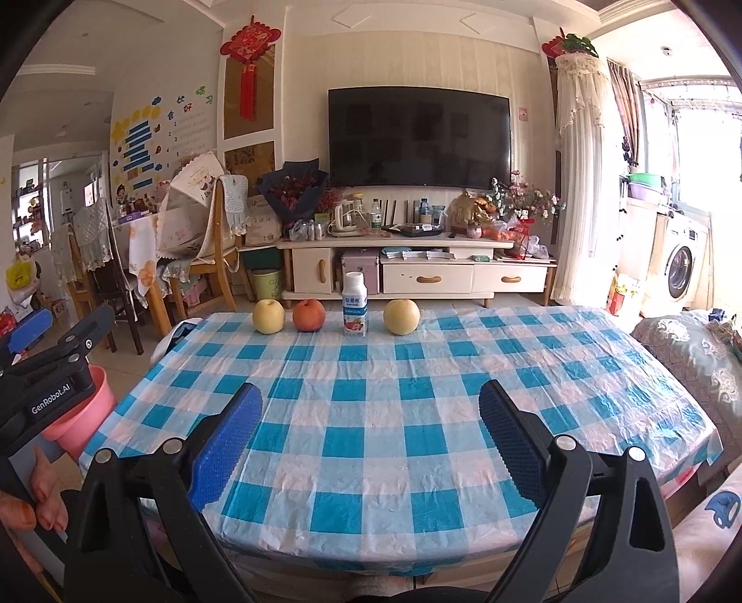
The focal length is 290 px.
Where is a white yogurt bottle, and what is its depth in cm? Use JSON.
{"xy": [355, 304], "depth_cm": 59.5}
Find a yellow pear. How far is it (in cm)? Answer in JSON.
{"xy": [268, 316], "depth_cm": 61.1}
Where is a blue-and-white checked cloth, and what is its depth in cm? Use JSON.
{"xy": [394, 418], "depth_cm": 40.0}
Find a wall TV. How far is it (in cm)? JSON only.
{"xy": [420, 137], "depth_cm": 158.1}
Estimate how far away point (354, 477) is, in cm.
30.5
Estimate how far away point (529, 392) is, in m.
0.423
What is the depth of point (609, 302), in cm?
160.7
